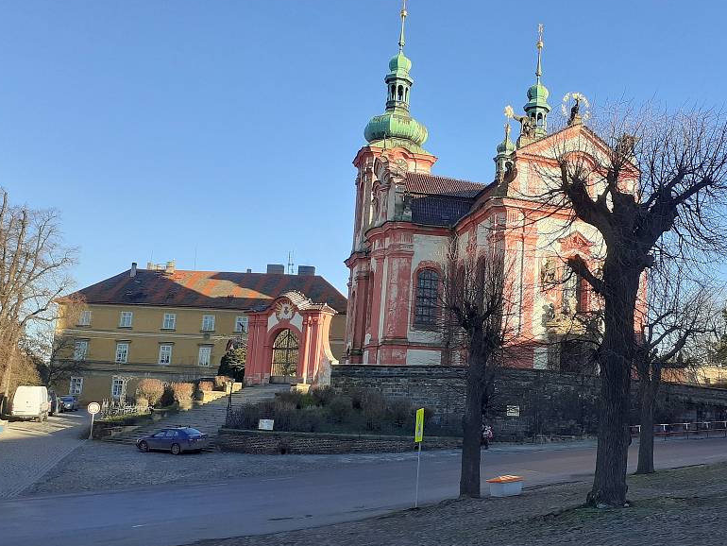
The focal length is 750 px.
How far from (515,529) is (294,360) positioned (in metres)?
32.2

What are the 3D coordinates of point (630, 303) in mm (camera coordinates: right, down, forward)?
(4934, 567, 13873)

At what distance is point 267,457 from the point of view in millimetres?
27309

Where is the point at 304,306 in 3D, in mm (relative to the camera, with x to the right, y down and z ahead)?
(-3320, 1886, 42269)

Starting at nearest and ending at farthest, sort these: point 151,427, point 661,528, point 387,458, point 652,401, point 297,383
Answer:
1. point 661,528
2. point 652,401
3. point 387,458
4. point 151,427
5. point 297,383

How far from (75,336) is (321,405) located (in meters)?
36.3

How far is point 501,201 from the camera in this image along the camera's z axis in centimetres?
3618

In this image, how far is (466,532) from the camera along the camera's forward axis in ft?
40.0

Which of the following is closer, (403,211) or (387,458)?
(387,458)

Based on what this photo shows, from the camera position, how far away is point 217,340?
61122mm

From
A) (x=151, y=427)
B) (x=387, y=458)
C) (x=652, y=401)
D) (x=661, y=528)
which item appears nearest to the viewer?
(x=661, y=528)

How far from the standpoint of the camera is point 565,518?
12.5 m

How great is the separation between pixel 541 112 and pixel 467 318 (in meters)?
39.4

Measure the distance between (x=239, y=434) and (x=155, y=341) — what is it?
34614 millimetres

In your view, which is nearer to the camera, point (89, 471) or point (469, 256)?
point (89, 471)

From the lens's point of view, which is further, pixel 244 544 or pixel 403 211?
pixel 403 211

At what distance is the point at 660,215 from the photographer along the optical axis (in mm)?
13895

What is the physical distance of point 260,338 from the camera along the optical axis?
4369cm

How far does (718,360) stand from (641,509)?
20.1 meters

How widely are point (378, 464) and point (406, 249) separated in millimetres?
18583

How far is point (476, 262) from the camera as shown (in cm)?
2658

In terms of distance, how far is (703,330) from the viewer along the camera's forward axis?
2067 centimetres

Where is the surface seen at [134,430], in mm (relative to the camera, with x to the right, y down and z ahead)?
(-10103, 6937, 33186)
